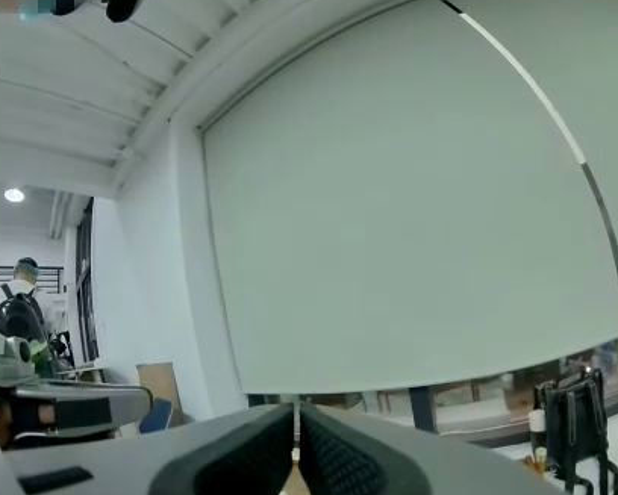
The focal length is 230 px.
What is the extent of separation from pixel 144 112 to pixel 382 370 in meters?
2.499

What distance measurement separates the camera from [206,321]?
109.7cm

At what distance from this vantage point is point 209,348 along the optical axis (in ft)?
3.422

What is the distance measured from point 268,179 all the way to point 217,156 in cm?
53.8

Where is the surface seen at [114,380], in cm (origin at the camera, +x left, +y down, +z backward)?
(209.5, 132.8, -169.3)

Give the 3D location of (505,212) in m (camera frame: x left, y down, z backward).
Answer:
(-0.669, -0.147, -0.671)

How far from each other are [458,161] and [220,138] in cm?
139.4

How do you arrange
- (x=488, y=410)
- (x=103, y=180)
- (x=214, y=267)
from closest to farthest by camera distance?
(x=488, y=410), (x=214, y=267), (x=103, y=180)

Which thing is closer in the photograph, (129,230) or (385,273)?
(385,273)

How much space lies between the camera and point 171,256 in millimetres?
1198

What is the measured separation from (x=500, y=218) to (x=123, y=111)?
101.23 inches

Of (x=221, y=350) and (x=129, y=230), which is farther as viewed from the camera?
(x=129, y=230)

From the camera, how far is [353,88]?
103.4cm

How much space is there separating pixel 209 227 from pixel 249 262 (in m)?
0.418

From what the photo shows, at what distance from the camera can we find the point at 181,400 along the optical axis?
1.038 m

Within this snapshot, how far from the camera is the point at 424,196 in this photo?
815mm

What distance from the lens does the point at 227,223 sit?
129.3 cm

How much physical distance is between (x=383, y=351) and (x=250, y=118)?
1460 mm

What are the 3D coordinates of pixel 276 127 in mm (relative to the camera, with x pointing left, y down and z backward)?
(171, -663, -1227)

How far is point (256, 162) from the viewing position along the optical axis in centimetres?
125.4

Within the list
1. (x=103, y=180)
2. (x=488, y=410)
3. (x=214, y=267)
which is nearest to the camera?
(x=488, y=410)

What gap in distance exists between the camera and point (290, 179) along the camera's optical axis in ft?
3.675
